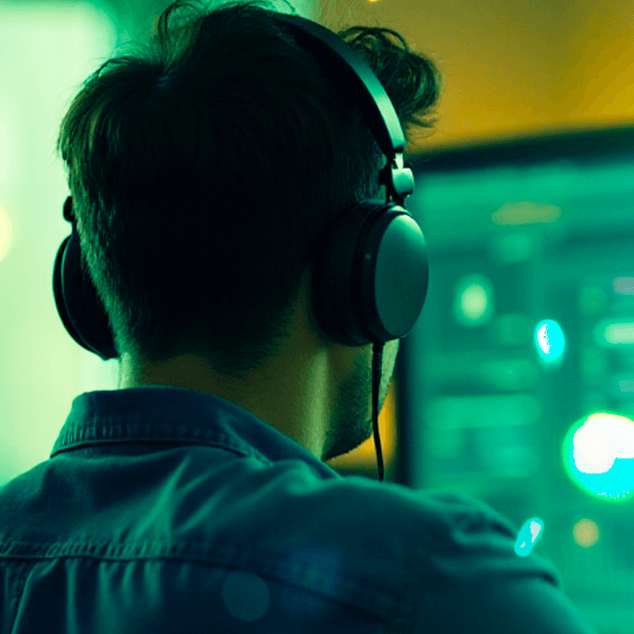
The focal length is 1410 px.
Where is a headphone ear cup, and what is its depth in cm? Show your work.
Position in the image: (80, 302)
Endpoints: (60, 245), (103, 359)
Size in pixels = sqrt((103 - 60)^2 + (359 - 245)^2) = 122 px
Actual size: about 7.2 cm
Distance = focal length * actual size / size in pixels = 1410 * 7.2 / 122 = 83.2 cm
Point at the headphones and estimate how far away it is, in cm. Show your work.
Position in the image: (346, 251)
Endpoints: (73, 339), (410, 191)
Size in pixels = sqrt((410 - 73)^2 + (339 - 191)^2) = 368 px
Actual size: about 19.4 cm
Distance = focal length * actual size / size in pixels = 1410 * 19.4 / 368 = 74.3 cm
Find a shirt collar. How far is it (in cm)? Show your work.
Position in the image: (176, 423)
Endpoints: (71, 411), (338, 476)
Size in pixels = sqrt((338 - 71)^2 + (476 - 411)^2) = 275 px
Actual size: about 13.3 cm
Distance = focal length * actual size / size in pixels = 1410 * 13.3 / 275 = 68.2 cm
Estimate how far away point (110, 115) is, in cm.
71.2
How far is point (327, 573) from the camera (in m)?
0.593
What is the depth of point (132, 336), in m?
0.729
